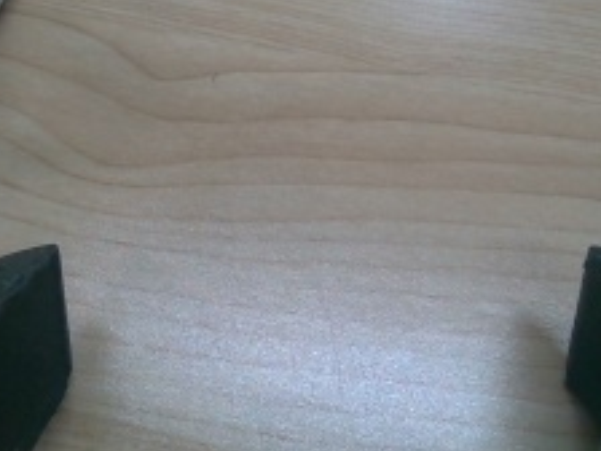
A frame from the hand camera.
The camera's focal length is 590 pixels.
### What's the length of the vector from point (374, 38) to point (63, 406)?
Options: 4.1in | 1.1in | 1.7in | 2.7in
4.1in

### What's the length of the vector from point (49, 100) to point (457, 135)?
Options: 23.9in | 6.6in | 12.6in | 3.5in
3.5in

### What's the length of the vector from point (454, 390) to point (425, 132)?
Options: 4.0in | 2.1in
2.1in

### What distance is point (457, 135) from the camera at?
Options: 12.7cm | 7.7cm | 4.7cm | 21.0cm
12.7cm

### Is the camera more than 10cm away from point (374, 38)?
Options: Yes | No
Yes

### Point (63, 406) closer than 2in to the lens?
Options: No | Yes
No

